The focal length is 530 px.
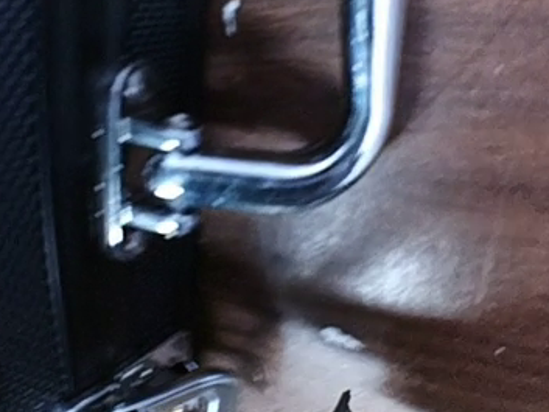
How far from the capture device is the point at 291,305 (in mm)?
111

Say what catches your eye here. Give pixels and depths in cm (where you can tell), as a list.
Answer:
- metal latch (156, 409)
- chrome handle (374, 20): 7.6 cm

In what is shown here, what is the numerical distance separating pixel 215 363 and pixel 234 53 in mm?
76

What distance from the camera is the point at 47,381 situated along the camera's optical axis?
0.280 ft

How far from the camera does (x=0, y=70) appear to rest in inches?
2.44

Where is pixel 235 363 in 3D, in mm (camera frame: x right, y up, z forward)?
(-9, -39, 126)

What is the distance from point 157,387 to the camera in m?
0.108

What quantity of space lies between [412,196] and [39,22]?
66 millimetres

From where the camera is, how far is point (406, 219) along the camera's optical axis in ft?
0.300

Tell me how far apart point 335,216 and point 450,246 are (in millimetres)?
22

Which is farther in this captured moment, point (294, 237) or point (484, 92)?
point (294, 237)

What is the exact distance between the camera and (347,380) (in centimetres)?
11.0

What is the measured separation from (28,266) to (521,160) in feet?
0.260

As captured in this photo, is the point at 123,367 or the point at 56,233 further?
the point at 123,367

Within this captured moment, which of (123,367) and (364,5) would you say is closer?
(364,5)

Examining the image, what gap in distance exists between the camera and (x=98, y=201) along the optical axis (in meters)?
0.085

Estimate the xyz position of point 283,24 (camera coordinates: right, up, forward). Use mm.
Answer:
(2, 32, 91)

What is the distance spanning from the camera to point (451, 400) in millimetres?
98
